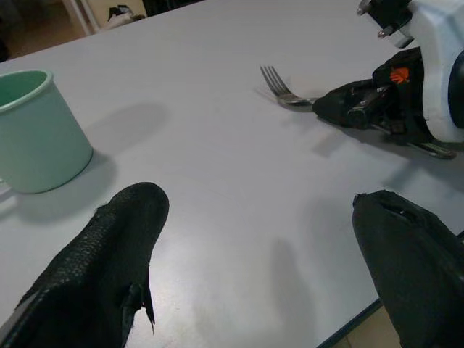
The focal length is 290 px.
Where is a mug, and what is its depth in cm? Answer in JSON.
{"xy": [46, 148], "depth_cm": 22.3}
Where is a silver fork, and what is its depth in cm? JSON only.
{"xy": [287, 99], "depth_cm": 29.2}
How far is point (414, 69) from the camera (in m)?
0.17
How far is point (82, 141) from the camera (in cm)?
25.4
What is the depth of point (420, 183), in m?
0.20
